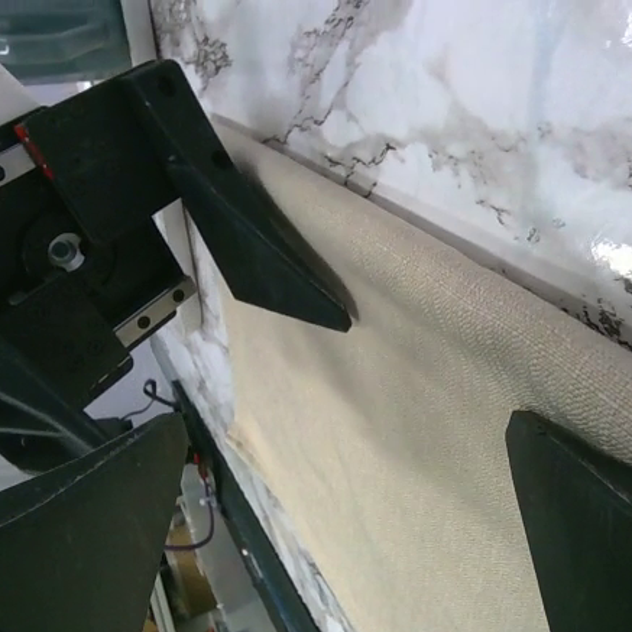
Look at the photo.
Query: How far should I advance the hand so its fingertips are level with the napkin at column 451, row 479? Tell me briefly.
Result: 0.8 centimetres from the fingertips.
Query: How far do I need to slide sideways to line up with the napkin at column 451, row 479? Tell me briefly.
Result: Best guess: 3.4 centimetres right.
